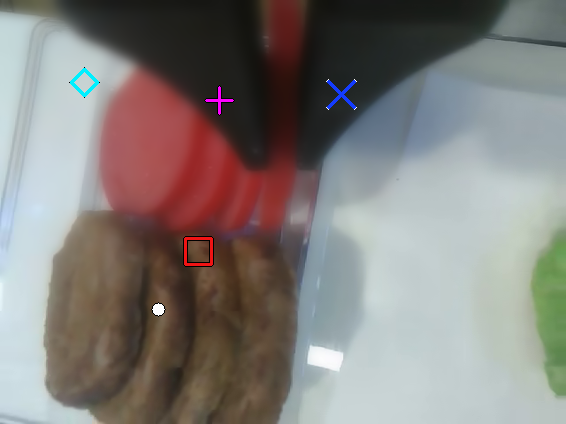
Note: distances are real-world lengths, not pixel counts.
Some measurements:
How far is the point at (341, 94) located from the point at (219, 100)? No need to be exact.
2 centimetres
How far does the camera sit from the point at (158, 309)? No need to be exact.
17 centimetres
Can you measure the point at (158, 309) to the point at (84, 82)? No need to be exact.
16 centimetres
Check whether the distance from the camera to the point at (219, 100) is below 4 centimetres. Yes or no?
No
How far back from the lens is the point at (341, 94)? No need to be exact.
8 centimetres
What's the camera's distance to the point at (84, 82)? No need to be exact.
25 centimetres
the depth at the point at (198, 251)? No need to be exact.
18 centimetres
